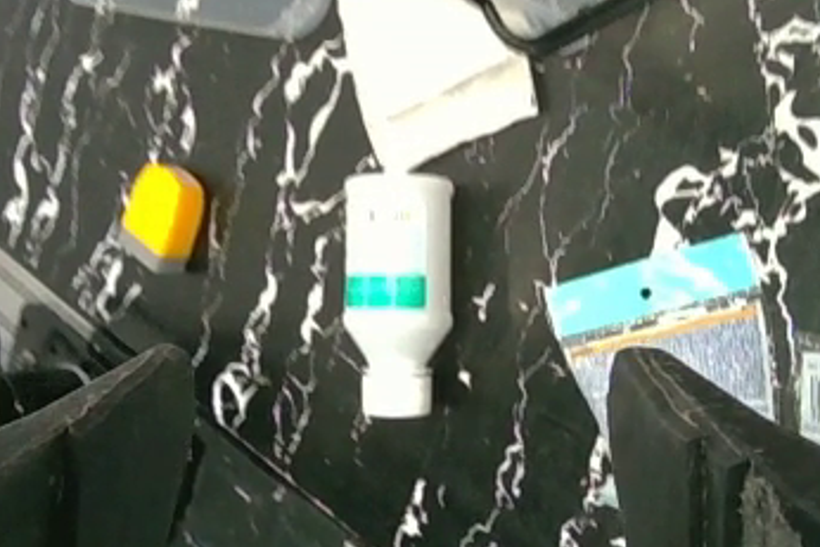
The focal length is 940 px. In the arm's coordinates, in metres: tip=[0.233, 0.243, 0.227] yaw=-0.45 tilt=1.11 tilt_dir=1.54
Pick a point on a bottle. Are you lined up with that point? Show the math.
Bottle: at (396, 297)
Going straight down, the gripper lands at: (809, 346)
Error right in the image ≈ -0.150 m
Error up in the image ≈ 0.019 m
Image right, in the arm's axes = (cos(yaw), sin(yaw)) = (cos(-0.45), sin(-0.45)) = (0.900, -0.435)
Image up, in the arm's axes = (-sin(yaw), cos(yaw)) = (0.435, 0.900)
Move = error right × image right + error up × image up = -0.150 × (0.900, -0.435) + 0.019 × (0.435, 0.900) = (-0.127, 0.082) m
Goal = tip + move = (0.233, 0.243) + (-0.127, 0.082) = (0.106, 0.325) m
Distance to move = √((-0.127)² + 0.082²) = 0.151 m
Lined up (within 0.02 m)? 0.151 ≥ 0.02, so no
